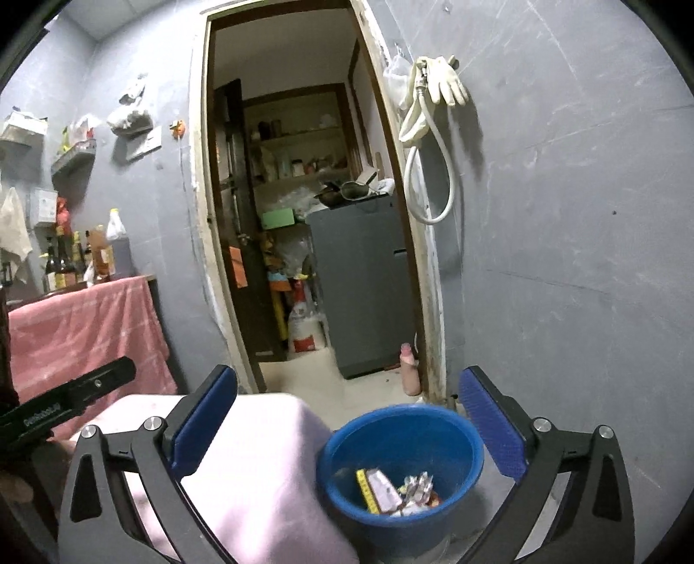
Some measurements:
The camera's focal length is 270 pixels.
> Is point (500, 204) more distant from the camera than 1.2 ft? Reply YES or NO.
YES
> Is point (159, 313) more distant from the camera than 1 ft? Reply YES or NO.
YES
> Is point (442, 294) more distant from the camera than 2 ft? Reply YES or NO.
YES
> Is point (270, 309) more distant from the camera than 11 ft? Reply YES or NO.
NO
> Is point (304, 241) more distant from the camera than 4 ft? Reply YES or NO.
YES
